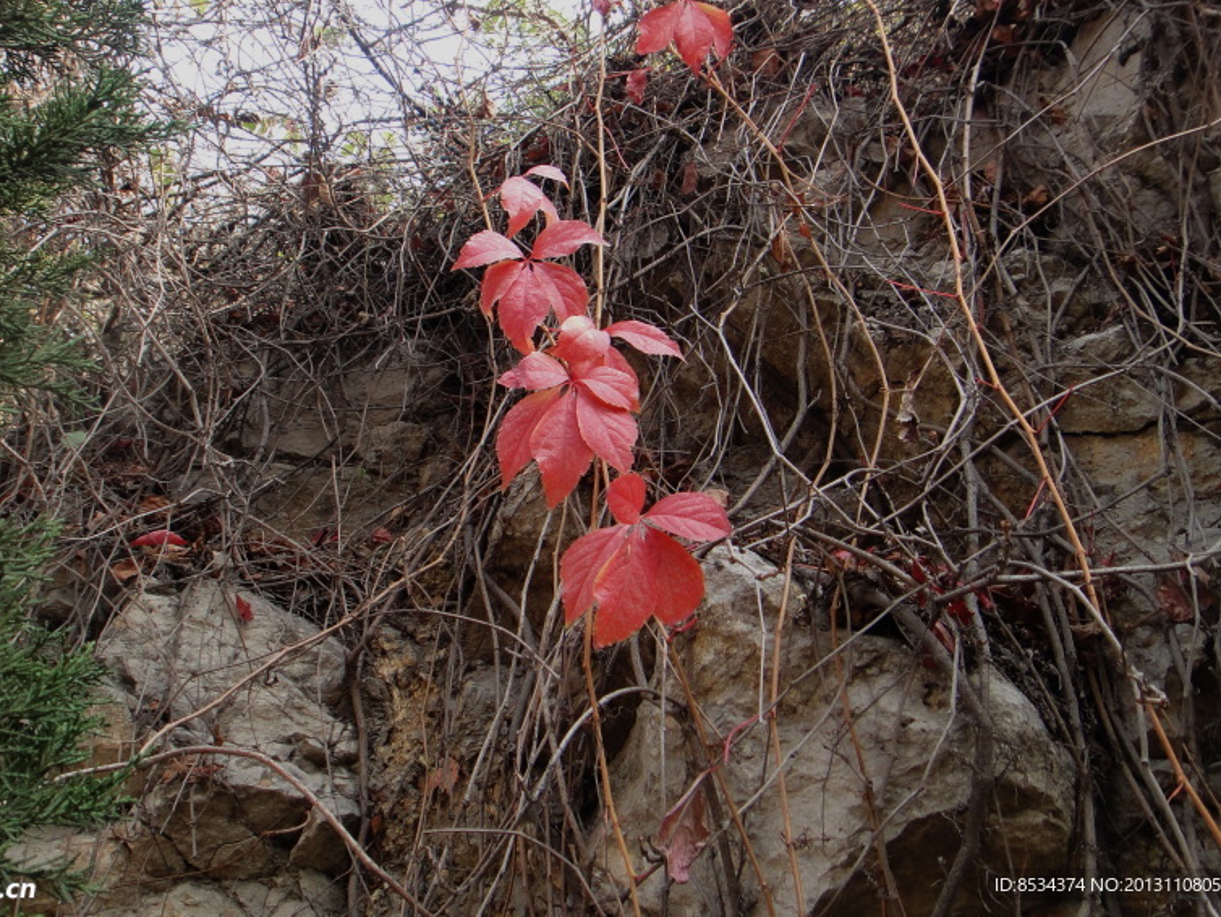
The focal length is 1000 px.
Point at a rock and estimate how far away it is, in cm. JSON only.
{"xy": [243, 716], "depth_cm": 91.9}
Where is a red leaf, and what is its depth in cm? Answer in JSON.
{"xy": [684, 830], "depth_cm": 64.2}
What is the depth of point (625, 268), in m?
1.01
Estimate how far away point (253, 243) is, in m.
1.26
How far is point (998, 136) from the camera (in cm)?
96.1
